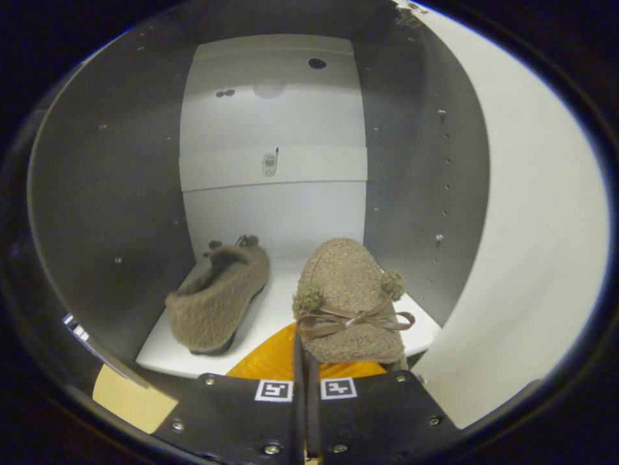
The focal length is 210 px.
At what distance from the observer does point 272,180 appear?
36.1 cm

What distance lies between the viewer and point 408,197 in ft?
0.871

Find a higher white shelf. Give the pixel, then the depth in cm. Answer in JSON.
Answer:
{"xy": [275, 168], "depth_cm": 35.5}

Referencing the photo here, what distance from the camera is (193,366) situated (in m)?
0.134

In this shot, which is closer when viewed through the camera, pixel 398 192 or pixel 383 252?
pixel 398 192

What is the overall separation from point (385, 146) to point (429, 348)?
1.099 ft

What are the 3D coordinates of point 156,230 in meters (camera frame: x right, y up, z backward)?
(-0.213, 0.005, -0.239)

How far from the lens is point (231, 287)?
0.614 feet

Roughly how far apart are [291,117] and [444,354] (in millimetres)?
460

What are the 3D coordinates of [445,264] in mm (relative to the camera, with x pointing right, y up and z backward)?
(154, -40, -202)

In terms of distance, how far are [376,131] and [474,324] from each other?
35.2cm

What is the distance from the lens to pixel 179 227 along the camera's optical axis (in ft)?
1.054

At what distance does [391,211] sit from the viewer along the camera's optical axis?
314mm

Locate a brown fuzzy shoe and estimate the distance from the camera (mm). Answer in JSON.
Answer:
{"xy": [217, 300], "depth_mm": 160}

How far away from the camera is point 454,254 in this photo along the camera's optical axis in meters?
0.187

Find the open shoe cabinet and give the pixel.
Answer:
(101, 194)

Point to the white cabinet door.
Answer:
(533, 226)

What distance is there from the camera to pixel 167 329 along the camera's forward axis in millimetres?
181

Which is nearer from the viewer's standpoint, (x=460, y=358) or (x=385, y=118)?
(x=460, y=358)

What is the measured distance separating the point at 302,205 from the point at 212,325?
0.286m

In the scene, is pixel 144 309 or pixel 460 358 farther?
pixel 144 309
